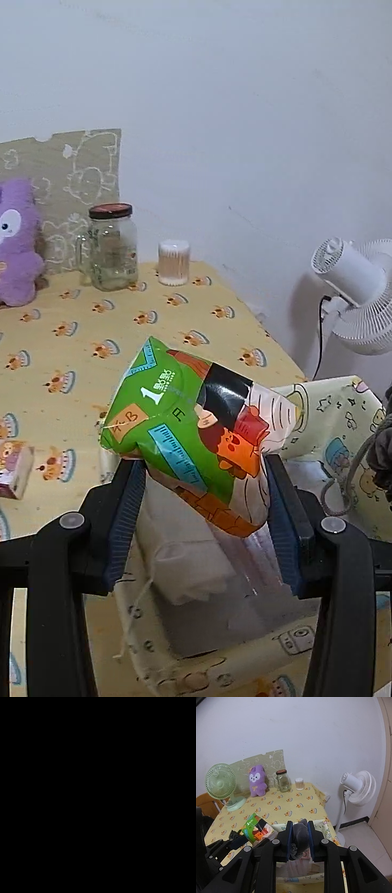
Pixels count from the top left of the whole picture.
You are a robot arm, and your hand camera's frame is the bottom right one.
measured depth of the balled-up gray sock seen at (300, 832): 9.8 cm.
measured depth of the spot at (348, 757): 63.7 cm.
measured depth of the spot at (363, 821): 106.9 cm.
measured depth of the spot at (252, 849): 6.3 cm.
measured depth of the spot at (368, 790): 45.8 cm.
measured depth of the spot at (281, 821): 39.3 cm.
